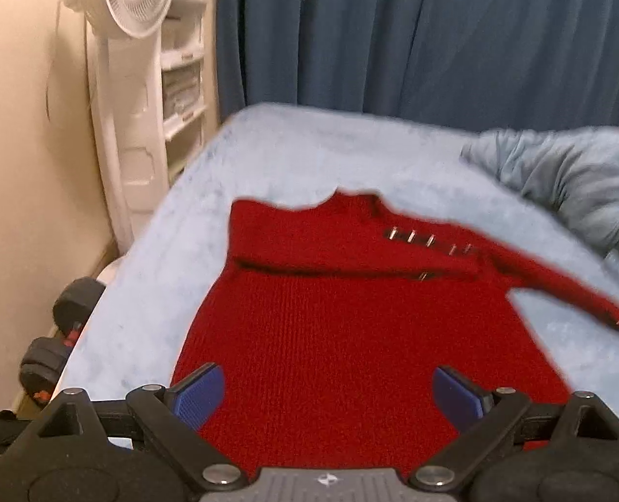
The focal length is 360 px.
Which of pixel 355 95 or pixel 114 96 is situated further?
pixel 355 95

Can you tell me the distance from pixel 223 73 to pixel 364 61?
1.839 feet

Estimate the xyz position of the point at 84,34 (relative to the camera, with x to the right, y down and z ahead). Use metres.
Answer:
(-0.687, -0.666, 0.790)

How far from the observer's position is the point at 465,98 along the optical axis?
1.315 meters

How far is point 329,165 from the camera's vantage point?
924mm

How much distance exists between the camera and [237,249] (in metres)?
0.528

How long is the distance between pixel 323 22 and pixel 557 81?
3.403 ft

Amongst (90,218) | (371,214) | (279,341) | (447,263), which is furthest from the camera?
(90,218)

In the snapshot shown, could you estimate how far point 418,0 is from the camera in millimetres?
1142

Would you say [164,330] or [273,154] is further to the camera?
[273,154]

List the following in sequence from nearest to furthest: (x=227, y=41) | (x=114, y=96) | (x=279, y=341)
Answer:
(x=279, y=341) → (x=114, y=96) → (x=227, y=41)

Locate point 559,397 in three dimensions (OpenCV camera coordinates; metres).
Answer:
(0.318, 0.181, 0.352)

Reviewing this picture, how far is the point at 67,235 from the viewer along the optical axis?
0.912 meters

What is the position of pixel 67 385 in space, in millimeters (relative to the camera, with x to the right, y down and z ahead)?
(-284, 147, 330)

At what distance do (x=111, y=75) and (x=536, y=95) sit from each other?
1615 mm

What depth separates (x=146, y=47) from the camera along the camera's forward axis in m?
0.833

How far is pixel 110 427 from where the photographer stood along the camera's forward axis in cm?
8.1

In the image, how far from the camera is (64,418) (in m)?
0.075

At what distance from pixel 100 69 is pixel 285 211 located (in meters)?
0.636

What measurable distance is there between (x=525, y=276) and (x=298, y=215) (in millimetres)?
415

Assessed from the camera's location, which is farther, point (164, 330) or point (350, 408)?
point (164, 330)

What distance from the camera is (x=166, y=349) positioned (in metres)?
0.393

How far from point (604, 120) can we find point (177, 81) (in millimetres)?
1900
